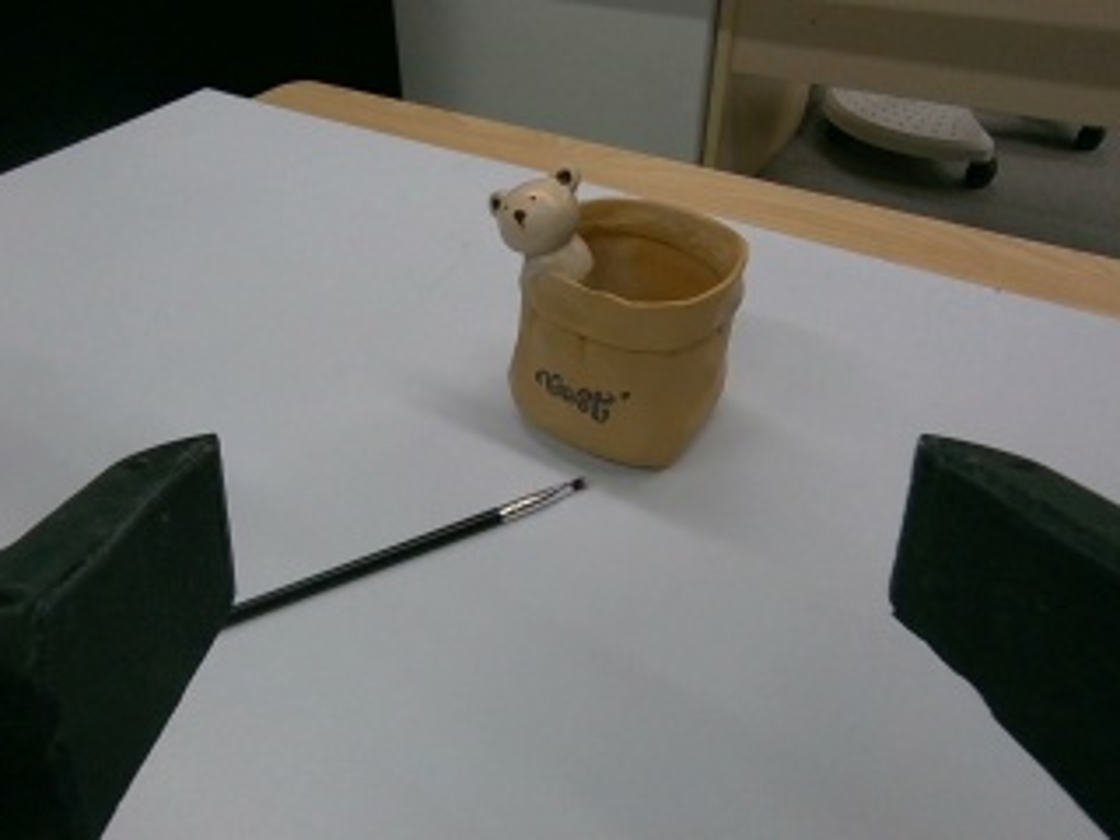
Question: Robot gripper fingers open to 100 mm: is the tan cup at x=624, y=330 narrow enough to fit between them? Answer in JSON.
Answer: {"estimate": true}

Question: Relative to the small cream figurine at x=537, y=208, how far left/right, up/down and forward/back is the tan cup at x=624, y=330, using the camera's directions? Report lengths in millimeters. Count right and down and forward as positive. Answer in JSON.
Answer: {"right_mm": 29, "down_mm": 39, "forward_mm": 3}

